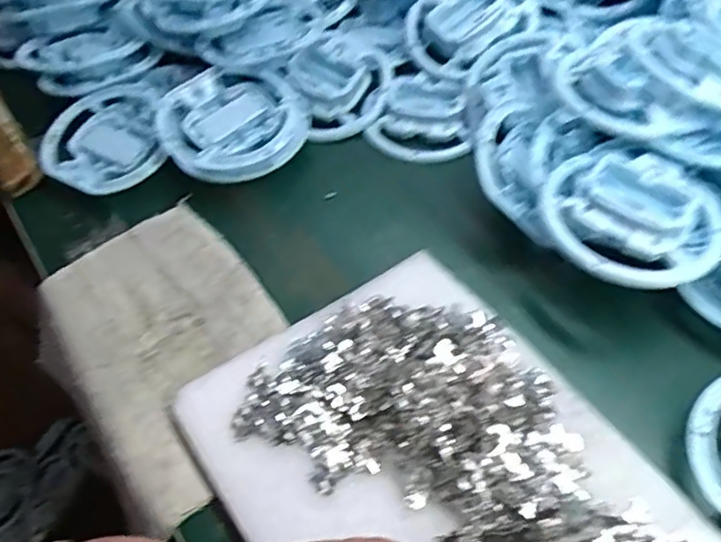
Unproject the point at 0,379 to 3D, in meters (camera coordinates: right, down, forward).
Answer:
(-0.514, 0.155, 0.879)

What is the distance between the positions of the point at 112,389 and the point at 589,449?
278 mm

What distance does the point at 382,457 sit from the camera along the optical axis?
32.7 cm

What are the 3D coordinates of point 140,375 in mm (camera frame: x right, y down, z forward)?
(-135, 64, 377)

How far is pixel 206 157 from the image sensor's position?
45.3cm

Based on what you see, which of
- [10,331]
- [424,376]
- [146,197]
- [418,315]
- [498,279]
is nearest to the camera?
[424,376]

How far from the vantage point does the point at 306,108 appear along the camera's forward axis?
486 millimetres

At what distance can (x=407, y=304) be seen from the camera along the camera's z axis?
1.235 ft

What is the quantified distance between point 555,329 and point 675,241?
0.09 m

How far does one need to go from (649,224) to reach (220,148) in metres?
0.30

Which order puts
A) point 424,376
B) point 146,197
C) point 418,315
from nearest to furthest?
point 424,376 < point 418,315 < point 146,197

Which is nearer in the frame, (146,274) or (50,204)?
(146,274)

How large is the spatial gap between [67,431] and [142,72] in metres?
0.66

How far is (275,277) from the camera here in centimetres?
42.1

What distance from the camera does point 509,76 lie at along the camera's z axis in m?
0.46

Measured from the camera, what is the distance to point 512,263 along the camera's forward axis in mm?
426

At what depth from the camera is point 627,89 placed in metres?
0.38

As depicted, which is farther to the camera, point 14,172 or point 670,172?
point 14,172

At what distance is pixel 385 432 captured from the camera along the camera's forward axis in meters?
0.33

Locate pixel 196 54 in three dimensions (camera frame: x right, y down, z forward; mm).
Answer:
(-145, -192, 545)

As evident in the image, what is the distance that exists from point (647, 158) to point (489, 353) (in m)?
0.15

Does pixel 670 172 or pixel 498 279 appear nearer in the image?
pixel 670 172

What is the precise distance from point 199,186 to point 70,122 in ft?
0.49
